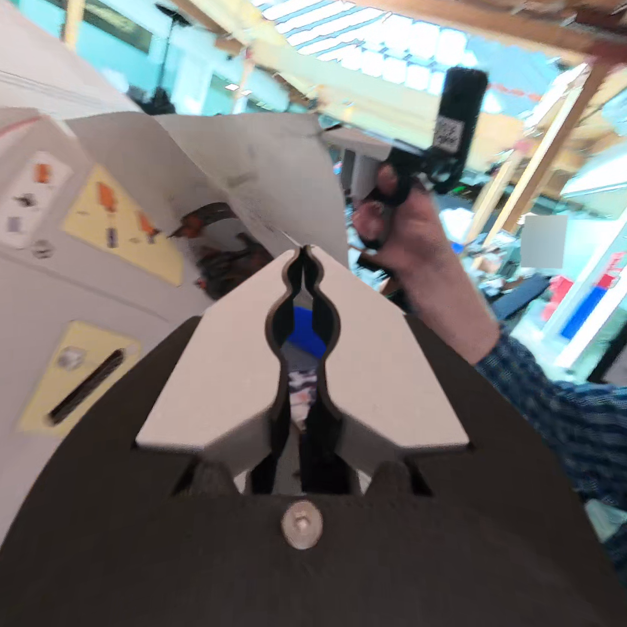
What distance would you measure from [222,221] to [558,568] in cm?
24.9

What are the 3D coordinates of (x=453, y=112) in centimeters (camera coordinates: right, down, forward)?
(14.3, -21.0, 34.2)

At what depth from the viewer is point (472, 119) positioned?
33.3cm

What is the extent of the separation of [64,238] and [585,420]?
1.770 ft

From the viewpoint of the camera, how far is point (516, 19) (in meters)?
3.241

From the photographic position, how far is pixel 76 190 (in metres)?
0.188

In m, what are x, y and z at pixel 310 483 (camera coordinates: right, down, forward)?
(-0.006, 0.202, 0.442)

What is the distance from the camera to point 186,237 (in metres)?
0.240

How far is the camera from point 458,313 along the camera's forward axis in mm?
388

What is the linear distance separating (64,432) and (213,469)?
6.74 inches

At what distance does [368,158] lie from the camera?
12.15 inches

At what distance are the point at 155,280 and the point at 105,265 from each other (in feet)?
0.095

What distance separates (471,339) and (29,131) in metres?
0.411

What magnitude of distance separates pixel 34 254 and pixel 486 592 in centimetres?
21.9

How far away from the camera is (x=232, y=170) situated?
252mm

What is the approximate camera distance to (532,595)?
4.7 centimetres

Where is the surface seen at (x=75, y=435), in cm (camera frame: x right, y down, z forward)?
(-4.5, 2.2, 6.6)

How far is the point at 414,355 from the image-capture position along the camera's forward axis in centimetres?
8.4
